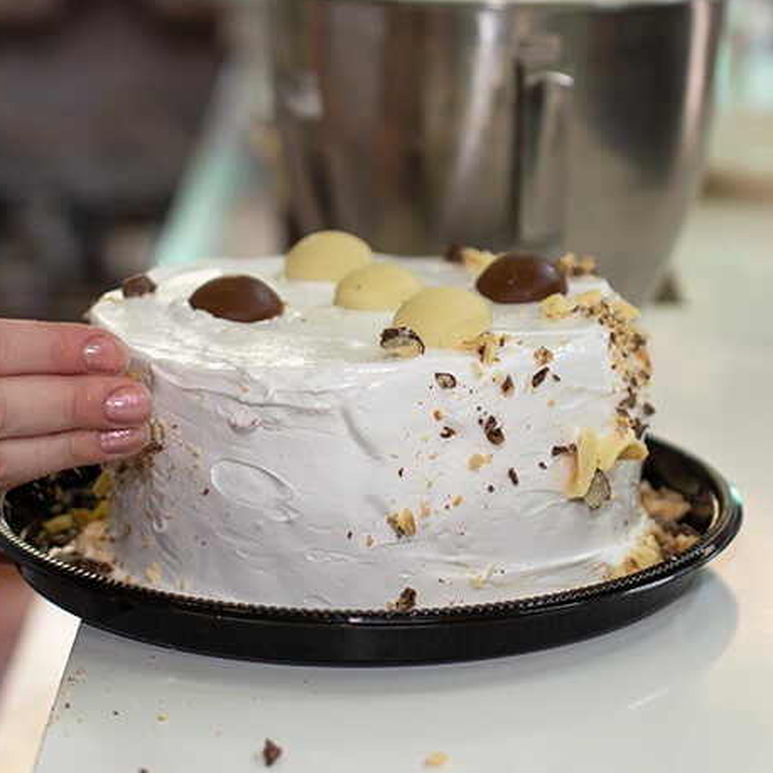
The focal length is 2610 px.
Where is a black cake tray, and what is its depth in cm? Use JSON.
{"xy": [368, 627], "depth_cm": 100.4}
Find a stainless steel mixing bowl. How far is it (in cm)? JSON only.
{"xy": [491, 117], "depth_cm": 139.3}
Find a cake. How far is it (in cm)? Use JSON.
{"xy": [380, 429], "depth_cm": 104.9}
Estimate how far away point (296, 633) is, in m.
1.008
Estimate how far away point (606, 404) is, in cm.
109.5
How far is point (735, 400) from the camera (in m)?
1.390
